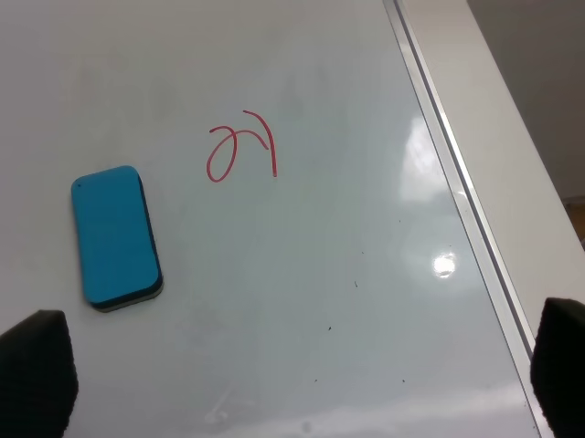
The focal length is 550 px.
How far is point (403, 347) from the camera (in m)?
0.35
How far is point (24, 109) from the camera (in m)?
0.50
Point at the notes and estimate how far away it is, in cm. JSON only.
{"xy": [240, 147], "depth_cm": 45.8}
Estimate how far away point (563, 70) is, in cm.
86.5
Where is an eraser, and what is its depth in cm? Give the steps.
Pixel: (115, 236)
Opposite edges: (78, 246), (151, 231)
Apparent span = √((151 − 78)² + (246 − 231)²) = 75 px
Actual span ≈ 5.2 cm
Distance from the camera = focal length × actual span ÷ apparent span = 550 × 5.2 ÷ 75 = 38.1 cm
